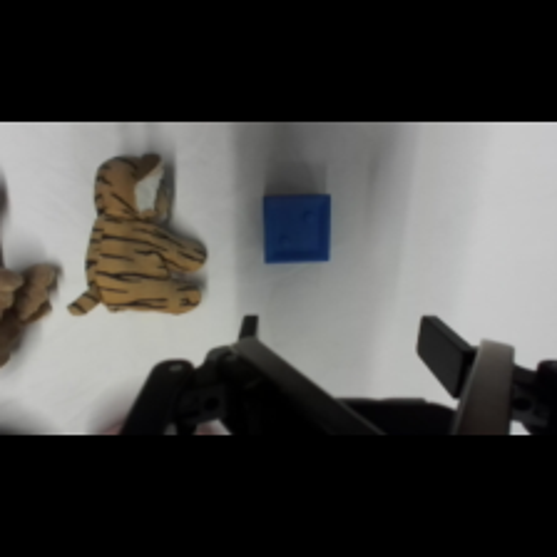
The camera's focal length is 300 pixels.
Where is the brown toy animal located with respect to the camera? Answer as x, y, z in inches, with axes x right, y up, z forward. (-9.2, -0.6, 10.8)
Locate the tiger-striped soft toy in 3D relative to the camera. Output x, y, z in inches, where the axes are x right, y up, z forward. (-4.5, 0.5, 9.2)
